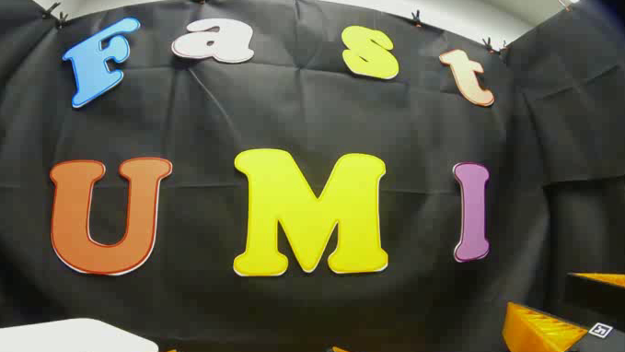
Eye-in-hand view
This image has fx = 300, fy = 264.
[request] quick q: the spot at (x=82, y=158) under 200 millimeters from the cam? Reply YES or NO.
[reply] NO
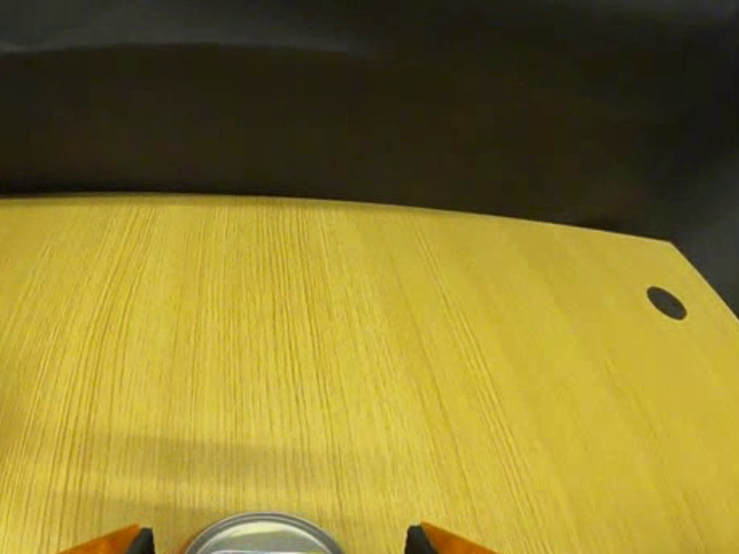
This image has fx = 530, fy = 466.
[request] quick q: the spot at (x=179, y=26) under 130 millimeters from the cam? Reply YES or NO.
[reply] NO
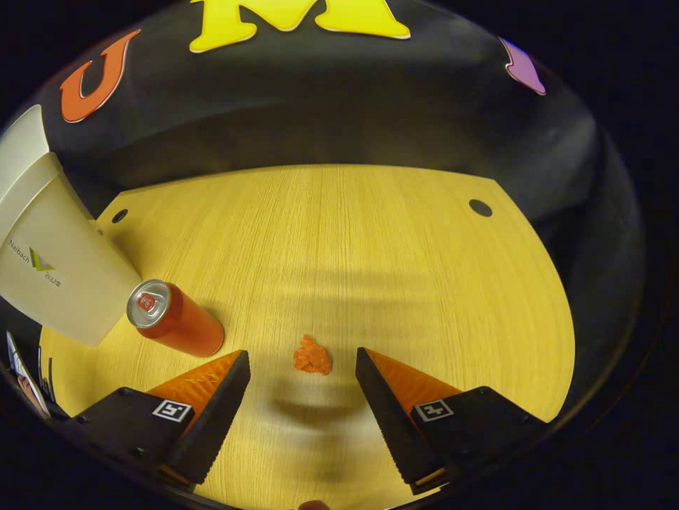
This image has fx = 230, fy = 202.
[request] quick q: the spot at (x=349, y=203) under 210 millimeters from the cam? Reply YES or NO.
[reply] NO
